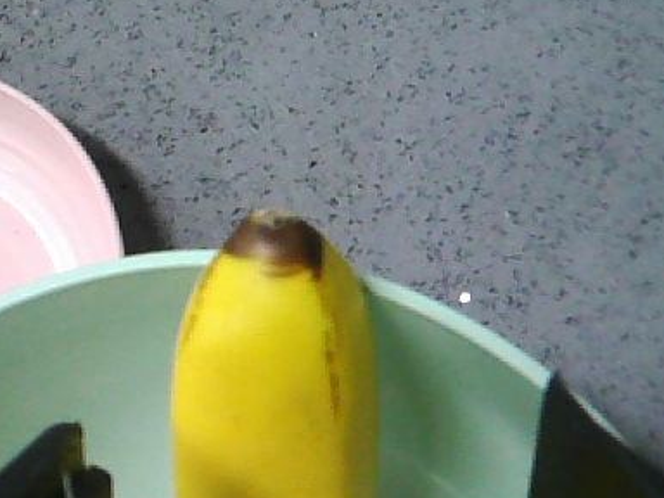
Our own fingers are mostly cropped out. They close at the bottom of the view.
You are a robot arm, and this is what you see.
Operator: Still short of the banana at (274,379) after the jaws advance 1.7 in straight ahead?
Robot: no
